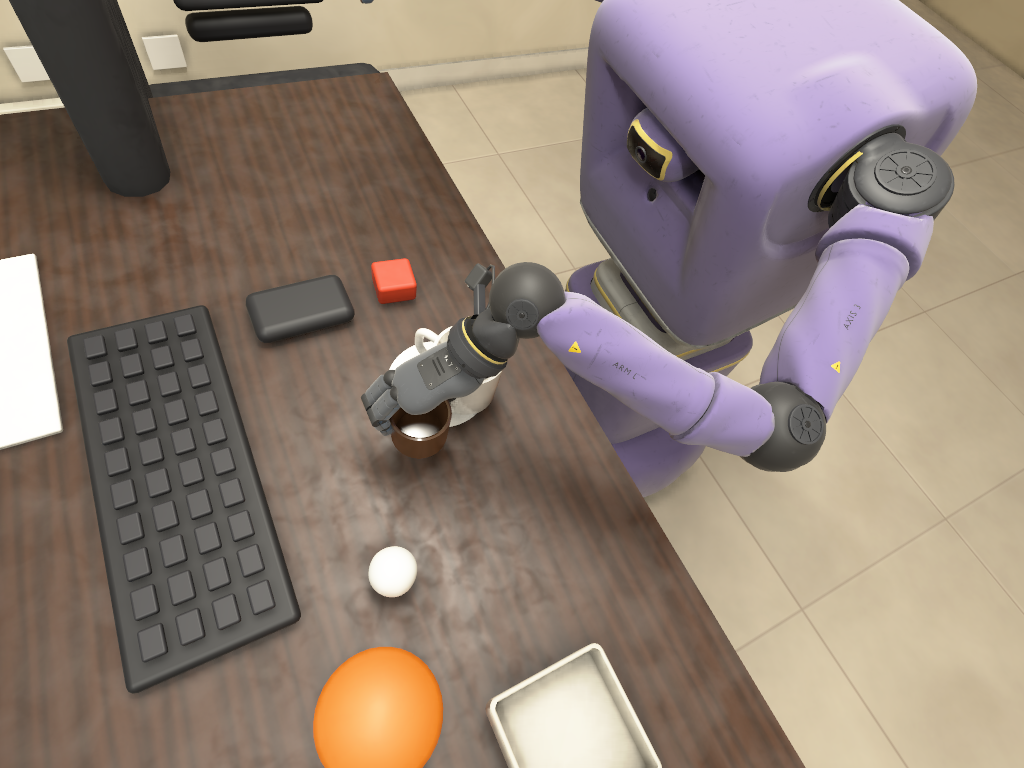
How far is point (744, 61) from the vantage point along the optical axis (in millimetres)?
688

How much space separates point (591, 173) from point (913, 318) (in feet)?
5.714

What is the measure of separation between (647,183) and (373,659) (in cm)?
75.5

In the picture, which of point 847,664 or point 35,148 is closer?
point 35,148

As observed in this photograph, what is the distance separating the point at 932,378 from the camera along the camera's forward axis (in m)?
1.980

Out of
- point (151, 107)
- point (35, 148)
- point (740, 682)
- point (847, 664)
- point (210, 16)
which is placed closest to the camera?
point (740, 682)

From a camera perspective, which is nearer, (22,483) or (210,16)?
(22,483)

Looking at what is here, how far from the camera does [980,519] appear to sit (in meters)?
1.714

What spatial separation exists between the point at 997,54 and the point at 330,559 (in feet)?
15.322

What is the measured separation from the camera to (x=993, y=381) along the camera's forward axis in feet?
6.641

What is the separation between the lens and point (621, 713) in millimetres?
597

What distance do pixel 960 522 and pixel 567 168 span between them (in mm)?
1734

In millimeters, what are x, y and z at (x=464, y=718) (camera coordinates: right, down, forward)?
(-48, 336, 582)

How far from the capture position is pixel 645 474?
4.622ft

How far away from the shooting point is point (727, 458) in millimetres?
1672

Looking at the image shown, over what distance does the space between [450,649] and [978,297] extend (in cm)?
256.5

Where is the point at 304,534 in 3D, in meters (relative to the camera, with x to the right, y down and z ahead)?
(-0.232, 0.168, 0.647)

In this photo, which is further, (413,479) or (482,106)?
(482,106)

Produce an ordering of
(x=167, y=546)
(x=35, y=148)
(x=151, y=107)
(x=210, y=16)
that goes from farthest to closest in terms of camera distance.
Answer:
(x=210, y=16), (x=151, y=107), (x=35, y=148), (x=167, y=546)

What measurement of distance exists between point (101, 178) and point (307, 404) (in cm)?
49.9

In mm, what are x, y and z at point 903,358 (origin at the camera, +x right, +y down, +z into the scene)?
(1355, -88, 2006)

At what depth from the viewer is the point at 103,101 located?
0.730 meters

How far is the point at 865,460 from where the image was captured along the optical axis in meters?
1.753
